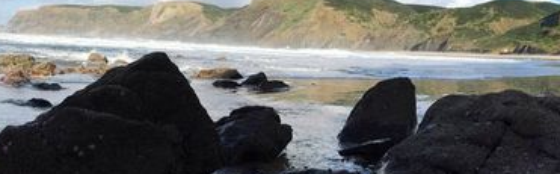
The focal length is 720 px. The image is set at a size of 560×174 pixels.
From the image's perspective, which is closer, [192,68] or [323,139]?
[323,139]

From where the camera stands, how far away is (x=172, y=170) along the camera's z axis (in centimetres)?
909

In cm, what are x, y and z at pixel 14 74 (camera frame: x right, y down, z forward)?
(-985, -48, 2576)

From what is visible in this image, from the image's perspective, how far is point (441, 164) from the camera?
7.62 meters

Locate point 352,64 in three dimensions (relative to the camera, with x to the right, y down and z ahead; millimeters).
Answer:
(5452, -1753, 58988)

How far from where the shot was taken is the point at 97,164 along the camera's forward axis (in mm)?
8515

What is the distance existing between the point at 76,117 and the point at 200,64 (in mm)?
39615

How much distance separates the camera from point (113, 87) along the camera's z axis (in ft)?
33.4

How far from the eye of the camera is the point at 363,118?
14638 mm

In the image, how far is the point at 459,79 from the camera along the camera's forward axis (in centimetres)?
4101

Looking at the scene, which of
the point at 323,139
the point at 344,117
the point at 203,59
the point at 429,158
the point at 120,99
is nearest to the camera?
the point at 429,158

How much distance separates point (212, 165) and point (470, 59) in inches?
2822

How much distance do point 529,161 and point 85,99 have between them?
5.65m

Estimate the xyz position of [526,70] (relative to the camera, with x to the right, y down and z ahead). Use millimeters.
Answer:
(16946, -1105, 54910)

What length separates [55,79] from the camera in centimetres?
2854

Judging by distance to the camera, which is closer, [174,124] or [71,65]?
[174,124]

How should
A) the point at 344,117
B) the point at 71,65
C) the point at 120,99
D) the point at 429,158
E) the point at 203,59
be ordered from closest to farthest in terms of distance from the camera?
1. the point at 429,158
2. the point at 120,99
3. the point at 344,117
4. the point at 71,65
5. the point at 203,59

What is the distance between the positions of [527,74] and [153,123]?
42.0m

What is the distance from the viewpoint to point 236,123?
41.6 ft

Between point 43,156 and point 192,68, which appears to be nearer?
point 43,156

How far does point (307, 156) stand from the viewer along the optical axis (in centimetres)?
1313

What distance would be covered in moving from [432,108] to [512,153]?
2.66 meters

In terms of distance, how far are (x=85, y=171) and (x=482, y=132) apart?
4492 millimetres
